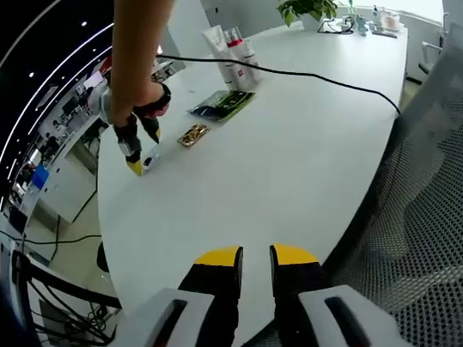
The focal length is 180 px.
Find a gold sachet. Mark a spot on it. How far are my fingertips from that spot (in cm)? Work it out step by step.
Where the fingertips would meet: at (250, 233), depth ~ 12.4 cm
Gold sachet: at (193, 134), depth ~ 36.8 cm
Forward = object depth - fingertip depth = 36.8 - 12.4 = 24.4 cm
Right of the fingertips ~ -12.5 cm
Down from the fingertips ~ -11.1 cm
Distance = sqrt(forward**2 + right**2 + down**2) = sqrt(24.4**2 + (-12.5)**2 + (-11.1)**2) = 29.6 cm
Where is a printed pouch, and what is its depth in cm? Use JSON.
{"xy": [222, 104], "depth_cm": 41.5}
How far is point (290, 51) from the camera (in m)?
0.598
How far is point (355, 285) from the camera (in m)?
0.122
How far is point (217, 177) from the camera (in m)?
0.268
